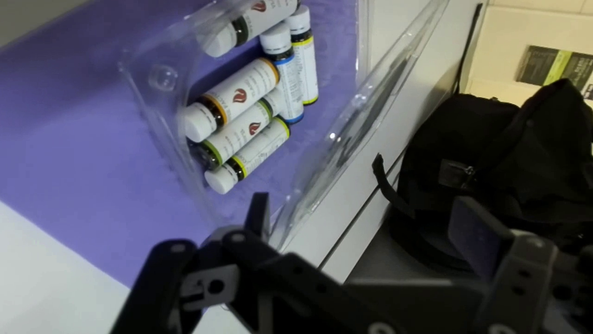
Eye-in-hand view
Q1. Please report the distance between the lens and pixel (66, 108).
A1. 167 mm

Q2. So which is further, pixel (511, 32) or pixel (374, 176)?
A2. Pixel (511, 32)

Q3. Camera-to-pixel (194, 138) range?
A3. 217 mm

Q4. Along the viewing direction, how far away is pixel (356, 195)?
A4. 584 mm

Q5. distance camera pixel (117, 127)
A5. 190 mm

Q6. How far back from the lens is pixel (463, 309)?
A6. 87 mm

